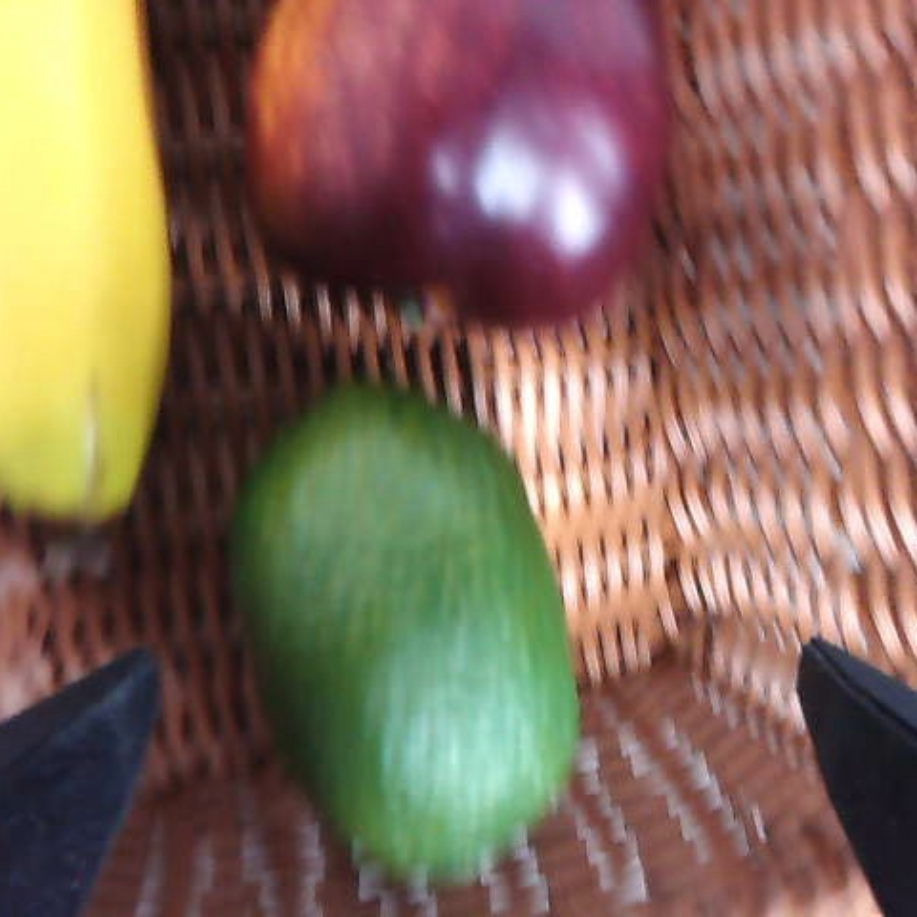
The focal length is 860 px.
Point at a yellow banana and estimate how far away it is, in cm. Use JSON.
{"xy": [18, 247], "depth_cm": 11.6}
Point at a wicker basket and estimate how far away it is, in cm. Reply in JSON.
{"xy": [774, 383], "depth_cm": 16.2}
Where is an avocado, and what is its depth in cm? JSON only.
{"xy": [402, 633], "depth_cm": 12.5}
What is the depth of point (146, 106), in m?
0.128
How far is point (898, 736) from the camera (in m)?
0.095
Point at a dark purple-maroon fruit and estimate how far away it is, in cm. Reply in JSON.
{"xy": [480, 146], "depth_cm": 11.2}
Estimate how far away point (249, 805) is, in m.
0.171
